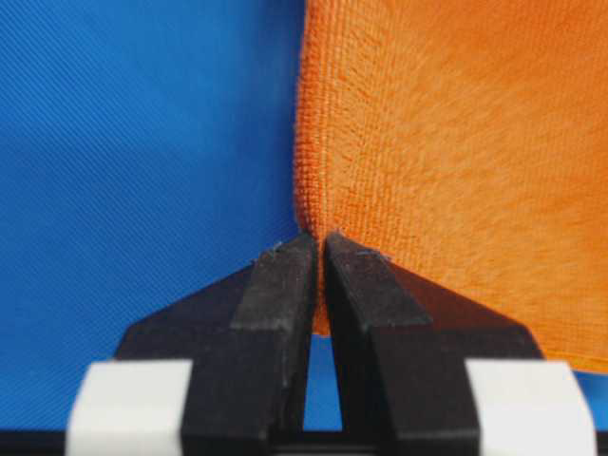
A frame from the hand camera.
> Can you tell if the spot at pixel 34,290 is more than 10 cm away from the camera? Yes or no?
Yes
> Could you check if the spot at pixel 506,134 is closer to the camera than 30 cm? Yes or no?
Yes
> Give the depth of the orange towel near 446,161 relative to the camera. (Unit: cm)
18.6 cm
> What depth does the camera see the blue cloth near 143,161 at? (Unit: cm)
18.3 cm
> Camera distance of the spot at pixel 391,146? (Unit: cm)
18.3 cm
